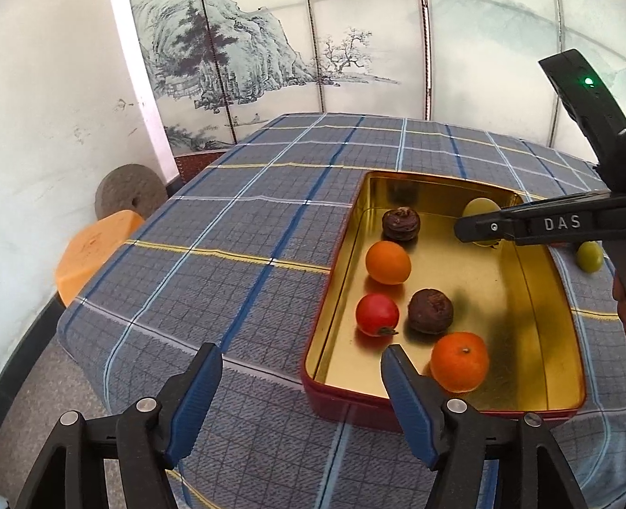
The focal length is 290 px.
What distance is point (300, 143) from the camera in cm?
52.0

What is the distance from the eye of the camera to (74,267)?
58.7 centimetres

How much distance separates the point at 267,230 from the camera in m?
0.312

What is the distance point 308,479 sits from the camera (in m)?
0.129

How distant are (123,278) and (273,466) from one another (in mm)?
263

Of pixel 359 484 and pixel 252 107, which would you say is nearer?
pixel 359 484

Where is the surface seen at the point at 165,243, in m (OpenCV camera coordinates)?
(-0.182, -0.016, 0.319)

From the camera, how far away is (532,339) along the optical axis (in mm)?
172

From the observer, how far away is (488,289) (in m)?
0.217

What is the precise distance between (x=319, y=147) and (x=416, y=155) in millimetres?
170

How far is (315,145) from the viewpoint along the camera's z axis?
0.503 m

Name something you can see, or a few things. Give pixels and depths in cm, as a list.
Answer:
- red fruit (377, 315): 18.2 cm
- larger orange (459, 361): 14.3 cm
- plaid tablecloth (229, 283): 25.6 cm

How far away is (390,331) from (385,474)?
3.70 inches

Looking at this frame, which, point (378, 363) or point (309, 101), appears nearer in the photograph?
point (378, 363)

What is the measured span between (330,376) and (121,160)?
5.534 ft

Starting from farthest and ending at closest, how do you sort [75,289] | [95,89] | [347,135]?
[95,89] > [75,289] > [347,135]

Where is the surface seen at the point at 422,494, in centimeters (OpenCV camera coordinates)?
(6.6, 13.6, 11.1)

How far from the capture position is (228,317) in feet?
0.739
